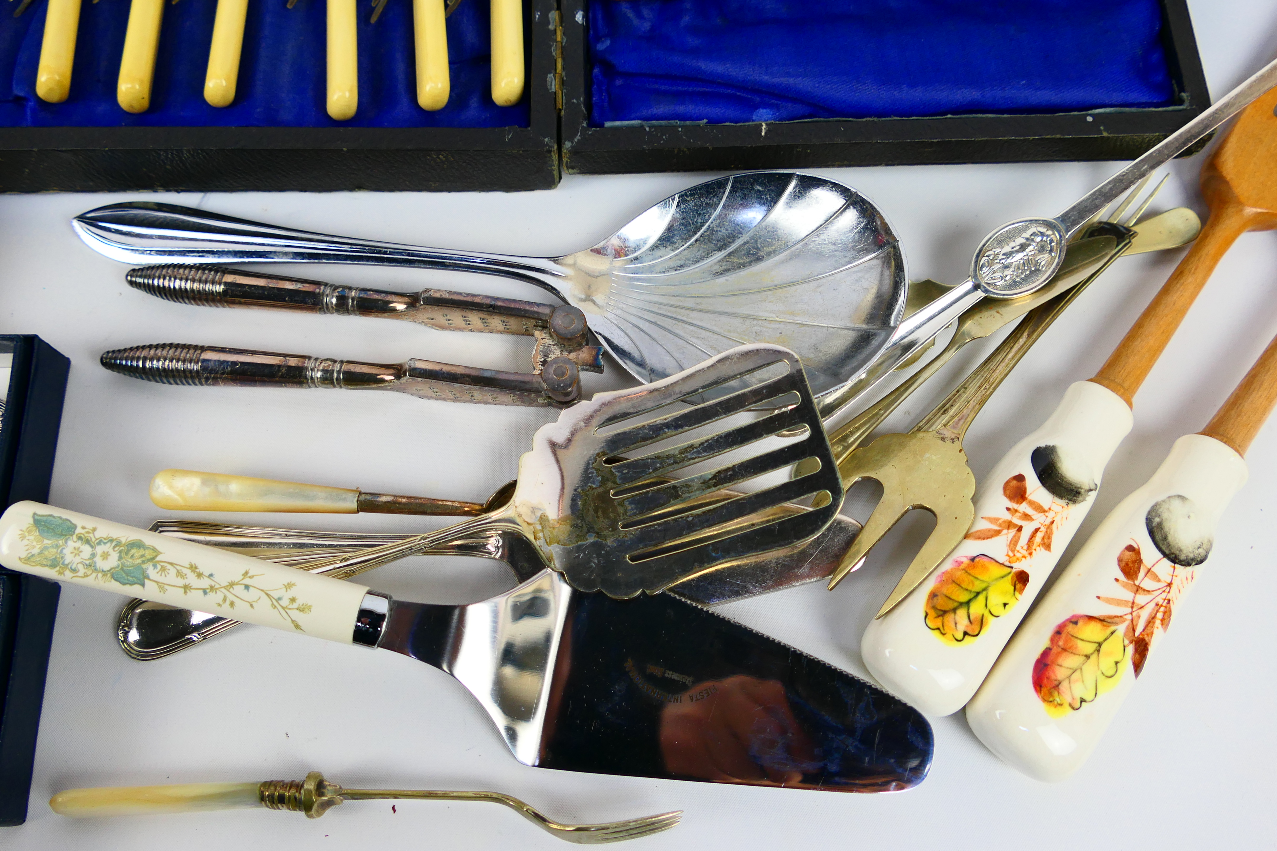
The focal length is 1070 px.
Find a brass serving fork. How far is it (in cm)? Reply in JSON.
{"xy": [319, 801], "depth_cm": 27.6}
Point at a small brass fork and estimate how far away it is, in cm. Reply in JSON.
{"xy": [944, 433], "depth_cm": 30.0}
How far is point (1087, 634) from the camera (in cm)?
27.7
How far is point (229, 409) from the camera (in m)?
0.320
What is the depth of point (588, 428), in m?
0.290
